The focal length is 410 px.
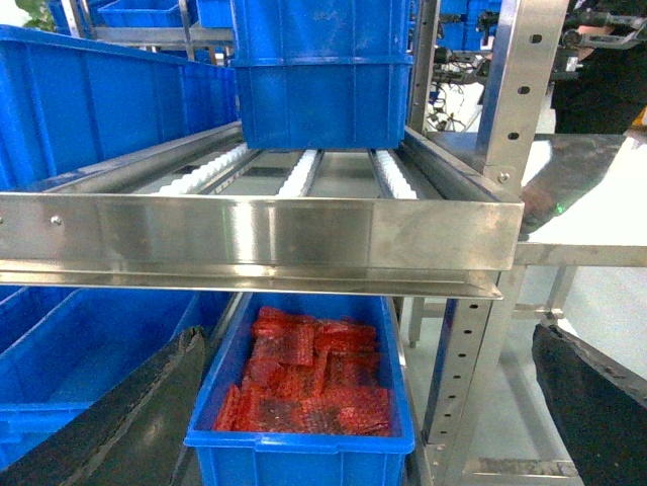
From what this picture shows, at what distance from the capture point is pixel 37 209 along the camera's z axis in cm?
38.7

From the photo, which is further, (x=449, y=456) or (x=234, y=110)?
(x=234, y=110)

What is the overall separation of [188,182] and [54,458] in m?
0.54

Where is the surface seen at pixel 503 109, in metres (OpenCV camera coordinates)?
(0.195, -0.160, 0.457)

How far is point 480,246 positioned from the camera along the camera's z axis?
0.39 metres

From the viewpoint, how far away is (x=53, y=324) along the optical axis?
35.66 inches

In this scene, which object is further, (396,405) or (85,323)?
(85,323)

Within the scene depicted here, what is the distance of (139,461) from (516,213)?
1.237 feet

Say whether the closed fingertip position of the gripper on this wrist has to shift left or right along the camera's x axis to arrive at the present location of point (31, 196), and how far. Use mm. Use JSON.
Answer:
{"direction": "left", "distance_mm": 295}

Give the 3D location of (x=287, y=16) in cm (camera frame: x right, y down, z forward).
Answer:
(-8.2, -43.0, 73.9)

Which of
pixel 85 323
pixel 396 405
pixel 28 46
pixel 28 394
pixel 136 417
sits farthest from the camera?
pixel 85 323

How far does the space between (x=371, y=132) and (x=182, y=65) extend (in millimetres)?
403

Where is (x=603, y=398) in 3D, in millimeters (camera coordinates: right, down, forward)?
(52, 28, 78)

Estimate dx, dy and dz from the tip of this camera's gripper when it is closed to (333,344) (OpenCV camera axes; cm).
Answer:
(-0.6, 19.4, 83.7)

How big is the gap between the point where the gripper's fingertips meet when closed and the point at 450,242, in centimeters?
31.1

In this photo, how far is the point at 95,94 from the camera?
0.54 meters

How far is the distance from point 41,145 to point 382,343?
28.01 inches

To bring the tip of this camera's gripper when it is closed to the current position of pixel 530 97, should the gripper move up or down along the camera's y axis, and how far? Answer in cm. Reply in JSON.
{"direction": "up", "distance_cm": 19.4}

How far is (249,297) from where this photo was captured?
97.7 centimetres

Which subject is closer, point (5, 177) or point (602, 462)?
point (602, 462)

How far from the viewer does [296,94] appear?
0.79 metres

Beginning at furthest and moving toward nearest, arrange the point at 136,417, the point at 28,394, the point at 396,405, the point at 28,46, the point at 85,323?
the point at 85,323
the point at 28,394
the point at 396,405
the point at 28,46
the point at 136,417

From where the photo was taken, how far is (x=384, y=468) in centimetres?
62.7

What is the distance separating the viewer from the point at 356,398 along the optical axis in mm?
771

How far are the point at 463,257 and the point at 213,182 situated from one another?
16.09 inches

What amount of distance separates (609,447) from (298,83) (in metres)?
0.80

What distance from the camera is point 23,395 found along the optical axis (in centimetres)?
81.6
